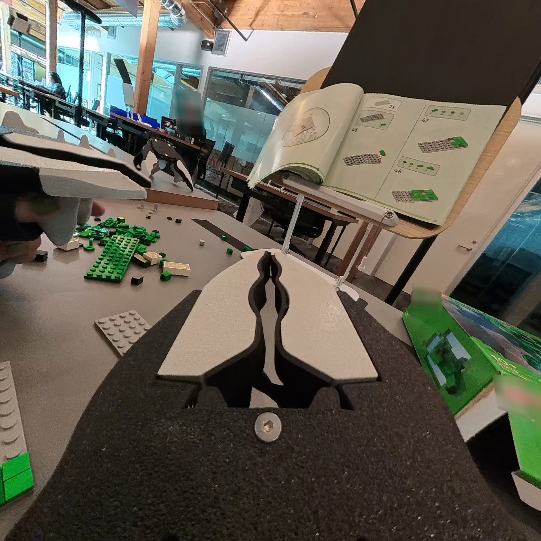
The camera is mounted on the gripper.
what depth is the small grey plate seen at column 122, row 327 at
Options: 13.1 cm | 18.9 cm
18.9 cm
Checking: how far is the green plate seen at column 114, row 257 from my camera right now?
Options: 9.3 cm | 19.0 cm | 27.1 cm | 13.3 cm
27.1 cm
What's the straight distance from the green plate seen at column 114, row 257 over to the small grey plate seen at column 122, row 327?
Options: 22.9 cm | 12.1 cm | 3.4 cm | 6.4 cm
12.1 cm
Please compare the surface at column 529, row 519 and the surface at column 438, row 179 and say which is nearer to the camera.
Options: the surface at column 438, row 179 | the surface at column 529, row 519
the surface at column 529, row 519
please estimate depth for the surface at column 480, row 332
Options: 57.5 cm | 28.0 cm | 118.4 cm
28.0 cm
